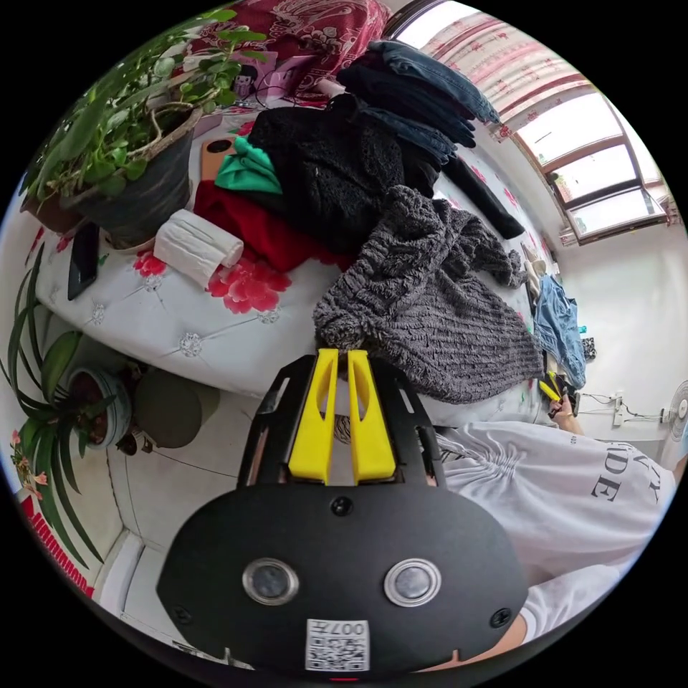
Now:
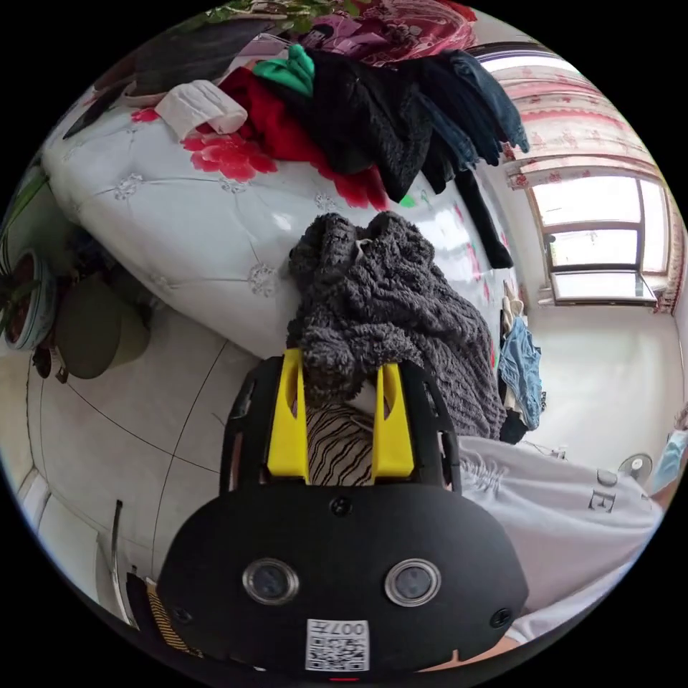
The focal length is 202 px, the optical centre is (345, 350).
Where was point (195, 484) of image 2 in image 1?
hidden
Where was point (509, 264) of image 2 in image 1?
[520, 230]
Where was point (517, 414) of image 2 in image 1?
[562, 377]
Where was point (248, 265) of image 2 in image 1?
hidden
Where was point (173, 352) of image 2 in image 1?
[243, 398]
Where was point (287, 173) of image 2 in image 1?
[300, 280]
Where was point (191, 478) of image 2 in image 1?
hidden
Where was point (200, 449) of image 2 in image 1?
hidden
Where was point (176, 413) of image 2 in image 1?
hidden
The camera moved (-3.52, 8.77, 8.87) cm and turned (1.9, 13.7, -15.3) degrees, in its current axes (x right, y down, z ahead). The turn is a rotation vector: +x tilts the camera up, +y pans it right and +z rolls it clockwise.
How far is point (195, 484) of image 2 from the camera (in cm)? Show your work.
Same point in image 1: hidden, so can't triangulate
Estimated depth ≈ 65.1 cm
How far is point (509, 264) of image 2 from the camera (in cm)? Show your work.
Same point in image 1: (520, 230)
Lens distortion: too large to triangulate
Estimated depth ≈ 65.1 cm
